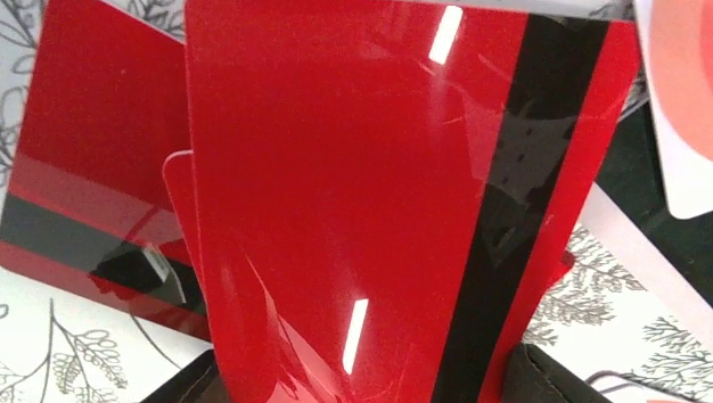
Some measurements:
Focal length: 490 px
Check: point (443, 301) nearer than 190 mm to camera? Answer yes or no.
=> Yes.
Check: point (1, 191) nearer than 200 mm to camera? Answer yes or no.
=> Yes.
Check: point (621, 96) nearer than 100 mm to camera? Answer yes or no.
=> Yes.
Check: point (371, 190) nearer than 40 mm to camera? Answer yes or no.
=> No.
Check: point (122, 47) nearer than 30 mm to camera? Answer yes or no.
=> No.
